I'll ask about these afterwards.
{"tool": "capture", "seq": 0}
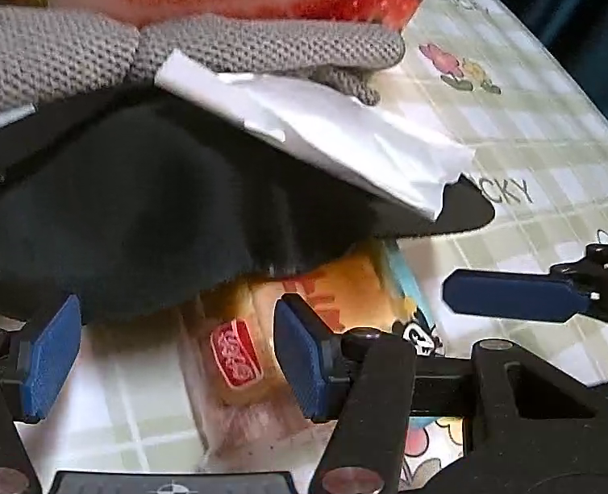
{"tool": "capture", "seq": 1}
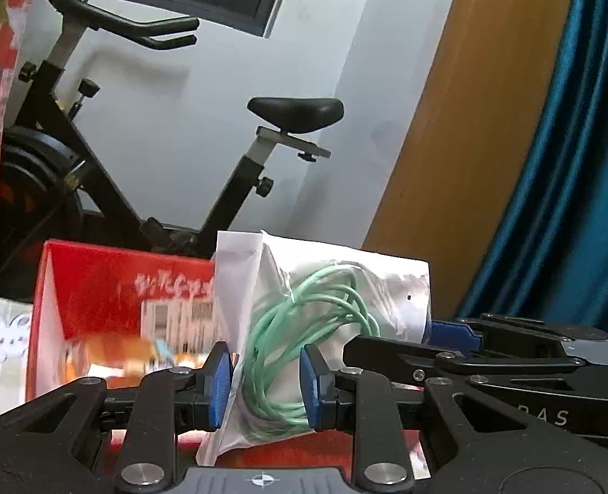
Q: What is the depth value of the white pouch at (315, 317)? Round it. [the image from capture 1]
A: The estimated depth of the white pouch at (315, 317) from the camera is 0.17 m.
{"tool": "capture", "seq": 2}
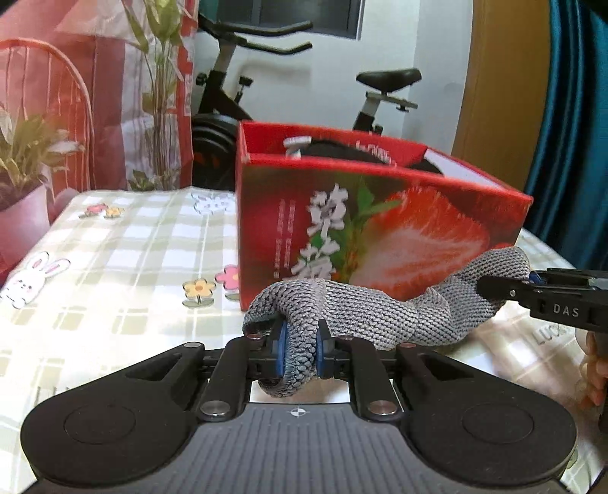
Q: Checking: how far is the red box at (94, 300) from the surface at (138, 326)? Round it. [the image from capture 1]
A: As the crow flies, the red box at (94, 300) to the surface at (138, 326) is 0.06 m.
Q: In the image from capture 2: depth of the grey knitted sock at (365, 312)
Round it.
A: The camera sees the grey knitted sock at (365, 312) at a depth of 0.16 m.
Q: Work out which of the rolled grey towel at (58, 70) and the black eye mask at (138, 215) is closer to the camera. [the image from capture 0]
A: Between the rolled grey towel at (58, 70) and the black eye mask at (138, 215), the one that comes first in depth is the black eye mask.
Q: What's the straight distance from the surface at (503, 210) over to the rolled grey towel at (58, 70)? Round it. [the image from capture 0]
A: The real-world distance between the surface at (503, 210) and the rolled grey towel at (58, 70) is approximately 0.27 m.
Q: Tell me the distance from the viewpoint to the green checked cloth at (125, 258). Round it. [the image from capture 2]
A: From where the picture was taken, the green checked cloth at (125, 258) is about 0.28 m away.
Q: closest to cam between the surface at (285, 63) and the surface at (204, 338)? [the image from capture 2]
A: Of the surface at (285, 63) and the surface at (204, 338), nearest the camera position is the surface at (204, 338).
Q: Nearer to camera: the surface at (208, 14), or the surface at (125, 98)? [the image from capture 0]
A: Between the surface at (125, 98) and the surface at (208, 14), the nearer to the camera turns out to be the surface at (125, 98).
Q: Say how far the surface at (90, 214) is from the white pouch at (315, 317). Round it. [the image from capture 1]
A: From the surface at (90, 214) to the white pouch at (315, 317) it is 1.02 m.
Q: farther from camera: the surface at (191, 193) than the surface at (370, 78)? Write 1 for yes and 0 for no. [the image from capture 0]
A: 0
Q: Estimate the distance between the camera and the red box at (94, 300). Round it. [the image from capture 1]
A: The red box at (94, 300) sits 0.36 m from the camera.
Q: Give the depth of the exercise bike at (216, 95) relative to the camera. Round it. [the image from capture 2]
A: The distance from the camera to the exercise bike at (216, 95) is 0.92 m.
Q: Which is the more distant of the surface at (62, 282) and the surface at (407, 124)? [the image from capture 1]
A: Of the surface at (62, 282) and the surface at (407, 124), the one sitting further away is the surface at (407, 124).
